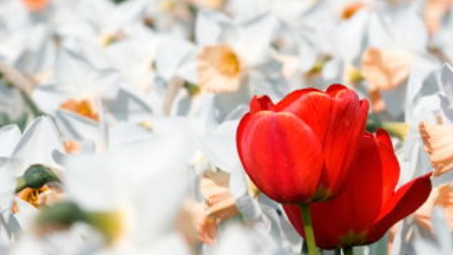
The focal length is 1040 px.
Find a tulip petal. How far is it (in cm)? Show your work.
Location: (333, 132)
Opposite edges: (327, 89), (338, 191)
Span in pixels = √((338 - 327)² + (191 - 89)²) = 103 px
Actual span ≈ 5.2 cm
Distance = focal length · actual span / span in pixels = 1040 · 5.2 / 103 = 52.5 cm
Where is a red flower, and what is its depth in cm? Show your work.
Location: (365, 198)
Opposite edges: (316, 239), (430, 173)
Span in pixels = √((430 - 316)² + (239 - 173)²) = 132 px
Actual span ≈ 7.0 cm
Distance = focal length · actual span / span in pixels = 1040 · 7.0 / 132 = 55.2 cm
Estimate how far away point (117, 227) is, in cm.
41.3
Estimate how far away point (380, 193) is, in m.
0.56
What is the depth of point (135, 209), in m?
0.41
